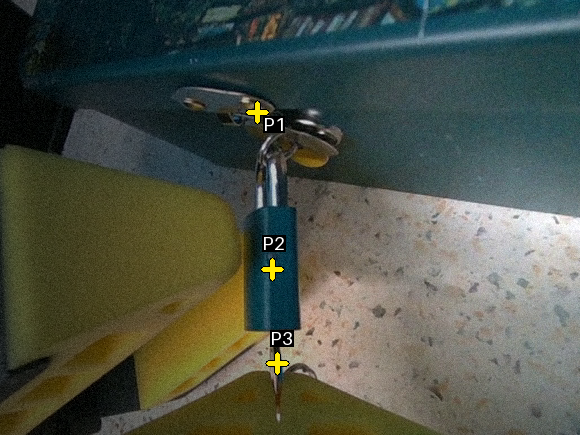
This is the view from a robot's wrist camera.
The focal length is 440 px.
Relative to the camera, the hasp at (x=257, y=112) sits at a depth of 81 millimetres.
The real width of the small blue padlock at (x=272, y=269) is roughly 11 millimetres.
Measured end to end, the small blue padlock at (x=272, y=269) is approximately 39 millimetres.
